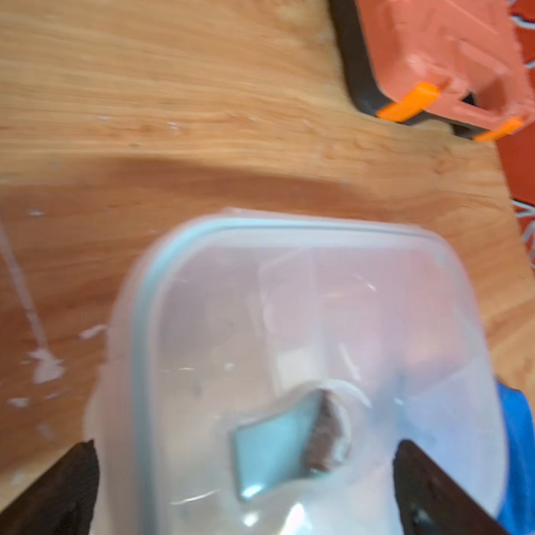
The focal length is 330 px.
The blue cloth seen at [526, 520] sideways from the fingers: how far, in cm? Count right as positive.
21.5
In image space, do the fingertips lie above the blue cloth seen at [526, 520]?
yes
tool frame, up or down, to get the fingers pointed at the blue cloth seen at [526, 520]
down
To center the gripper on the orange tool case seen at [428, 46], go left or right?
right
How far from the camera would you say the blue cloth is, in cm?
24.7
